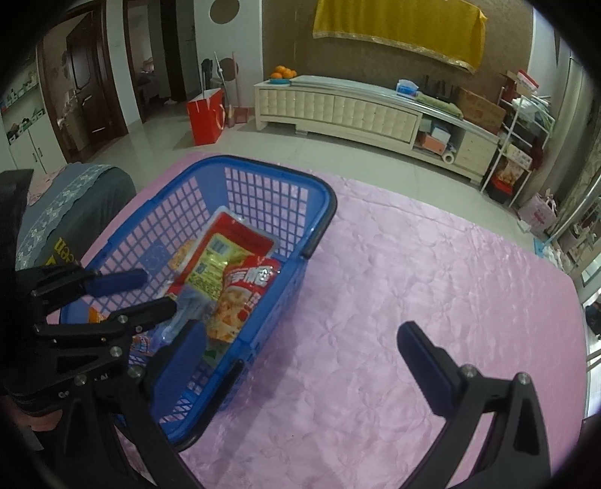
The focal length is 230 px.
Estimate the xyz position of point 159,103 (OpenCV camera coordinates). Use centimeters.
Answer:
(-221.8, -237.1, 249.2)

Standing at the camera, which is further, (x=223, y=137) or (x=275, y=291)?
(x=223, y=137)

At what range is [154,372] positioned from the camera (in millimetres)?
62

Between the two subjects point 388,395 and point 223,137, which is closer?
point 388,395

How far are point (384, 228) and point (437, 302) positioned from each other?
0.141m

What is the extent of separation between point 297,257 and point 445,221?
34.2 centimetres

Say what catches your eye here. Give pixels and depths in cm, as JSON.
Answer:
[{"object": "pink counter", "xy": [413, 271], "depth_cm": 29.9}]

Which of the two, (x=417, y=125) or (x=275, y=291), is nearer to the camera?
(x=275, y=291)

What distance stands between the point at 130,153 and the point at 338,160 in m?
1.791

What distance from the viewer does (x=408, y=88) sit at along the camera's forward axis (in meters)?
1.006

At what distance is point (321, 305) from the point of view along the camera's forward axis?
0.268 m

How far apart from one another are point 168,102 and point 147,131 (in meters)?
1.145

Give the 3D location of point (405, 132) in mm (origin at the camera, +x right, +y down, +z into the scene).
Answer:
(652, -762, 1185)

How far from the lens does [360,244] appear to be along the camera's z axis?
32.4cm

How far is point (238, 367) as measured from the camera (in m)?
0.116

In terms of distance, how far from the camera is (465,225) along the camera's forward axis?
36.1 centimetres

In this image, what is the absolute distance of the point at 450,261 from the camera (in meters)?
0.310

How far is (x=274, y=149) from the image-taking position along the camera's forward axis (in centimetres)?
132.1
